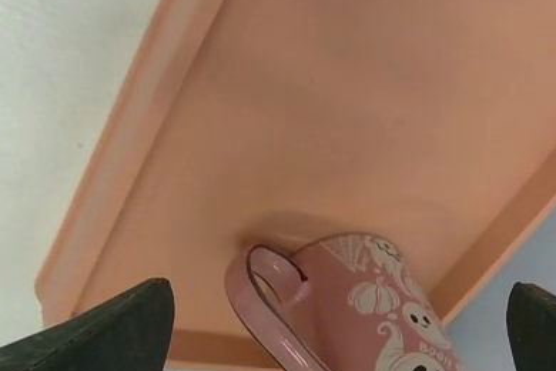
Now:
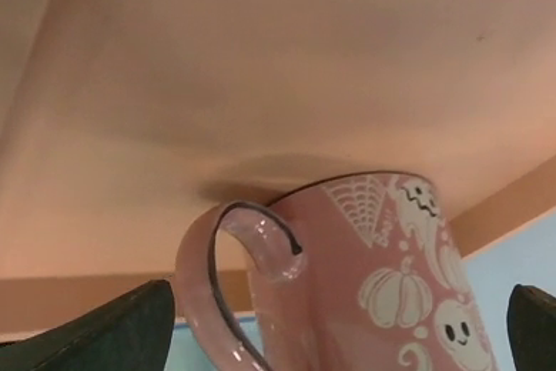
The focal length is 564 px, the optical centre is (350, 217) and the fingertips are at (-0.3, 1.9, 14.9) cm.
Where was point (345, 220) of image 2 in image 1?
[336, 258]
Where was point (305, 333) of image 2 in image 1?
[312, 331]
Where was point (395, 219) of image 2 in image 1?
[370, 256]
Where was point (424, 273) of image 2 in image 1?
[392, 285]
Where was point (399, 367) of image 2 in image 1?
[378, 335]
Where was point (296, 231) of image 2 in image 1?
[303, 267]
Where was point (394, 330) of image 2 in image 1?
[373, 315]
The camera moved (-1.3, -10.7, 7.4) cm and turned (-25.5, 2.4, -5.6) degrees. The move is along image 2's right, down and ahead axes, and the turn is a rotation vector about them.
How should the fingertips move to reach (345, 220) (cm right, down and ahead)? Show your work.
Same point in image 1: (336, 258)
Lens distortion: small
With the camera's turn undone = (336, 258) rotated by (25.5, -2.4, 5.6) degrees = (319, -6)
Parallax in y = -6 - 220 = -226 px
Pixels from centre = -6 - 217 = -223 px
Depth = (focal length × move down - pixels from centre × move ahead) / parallax = (564 × (-10.7) - (-223) × 7.4) / (-226) = (-6034.8 - (-1650.2)) / (-226) = -4384.6 / (-226) = 19.4 cm
Right of the camera = (x - centre x) × depth / focal length = (345 - 350) × 19.4 / 564 = -0.2 cm
Down from the camera = (y - centre y) × depth / focal length = (220 - 217) × 19.4 / 564 = 0.1 cm
From the fingertips = (right, down, depth) - fingertips = (-0.2, 0.1, 19.4) - (-0.3, 1.9, 14.9) = (0.1, -1.8, 4.5) cm
Would closing now pinch that exact spot? no
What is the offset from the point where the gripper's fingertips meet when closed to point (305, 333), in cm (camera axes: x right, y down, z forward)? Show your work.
Same point in image 1: (312, 331)
Lens distortion: small
With the camera's turn undone = (312, 331) rotated by (25.5, -2.4, 5.6) degrees = (289, 70)
Parallax in y = 70 - 333 = -263 px
Pixels from centre = 70 - 217 = -147 px
Depth = (focal length × move down - pixels from centre × move ahead) / parallax = (564 × (-10.7) - (-147) × 7.4) / (-263) = (-6034.8 - (-1087.8)) / (-263) = -4947 / (-263) = 18.8 cm
Right of the camera = (x - centre x) × depth / focal length = (305 - 350) × 18.8 / 564 = -1.5 cm
Down from the camera = (y - centre y) × depth / focal length = (333 - 217) × 18.8 / 564 = 3.9 cm
From the fingertips = (right, down, depth) - fingertips = (-1.5, 3.9, 18.8) - (-0.3, 1.9, 14.9) = (-1.2, 2.0, 3.9) cm
Would closing now pinch that exact spot? no
